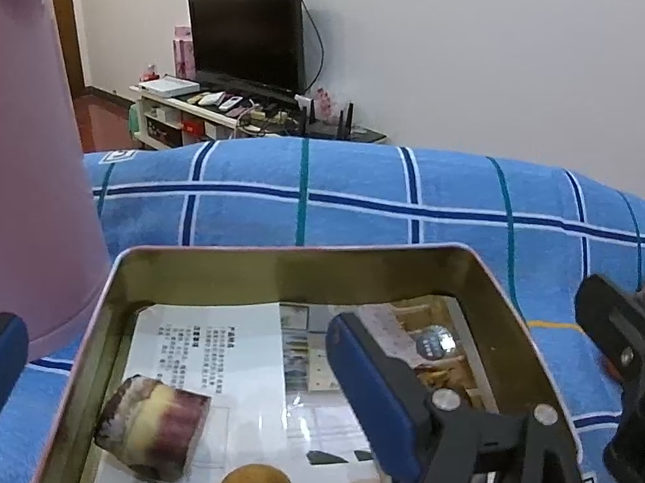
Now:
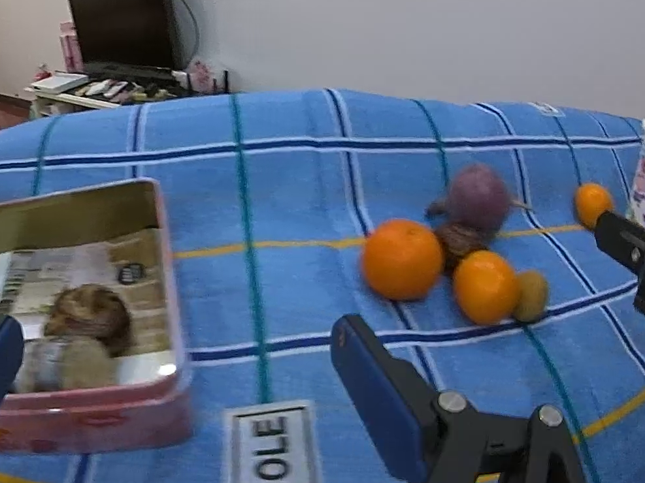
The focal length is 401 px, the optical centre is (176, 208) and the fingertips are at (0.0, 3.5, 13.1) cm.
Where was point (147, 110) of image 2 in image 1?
[414, 157]
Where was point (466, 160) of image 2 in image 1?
out of view
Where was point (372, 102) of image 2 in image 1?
[596, 189]
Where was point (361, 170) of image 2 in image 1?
[591, 257]
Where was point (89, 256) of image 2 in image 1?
[379, 320]
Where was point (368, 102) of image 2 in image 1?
[593, 188]
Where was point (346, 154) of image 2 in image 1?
[582, 239]
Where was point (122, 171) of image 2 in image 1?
[405, 225]
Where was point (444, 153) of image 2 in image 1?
[640, 248]
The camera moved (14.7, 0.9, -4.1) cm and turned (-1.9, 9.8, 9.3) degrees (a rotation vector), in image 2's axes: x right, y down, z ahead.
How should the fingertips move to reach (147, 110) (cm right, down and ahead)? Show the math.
Match in image 1: (414, 157)
Lens distortion: too large to triangulate
Depth by eye ≈ 32.1 cm
Right of the camera ≈ -2.3 cm
Down from the camera ≈ -8.0 cm
Offset = (right, down, depth) - fingertips = (-2.3, -8.0, 32.1) - (0.0, 3.5, 13.1) = (-2.3, -11.5, 19.0) cm
Between the fingers? no
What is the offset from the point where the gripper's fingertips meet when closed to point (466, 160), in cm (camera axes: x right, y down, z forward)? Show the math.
Match in image 1: out of view, so can't triangulate
Depth by eye ≈ 24.5 cm
Right of the camera ≈ 22.2 cm
Down from the camera ≈ -3.7 cm
Offset = (right, down, depth) - fingertips = (22.2, -3.7, 24.5) - (0.0, 3.5, 13.1) = (22.2, -7.2, 11.4) cm
Between the fingers? no
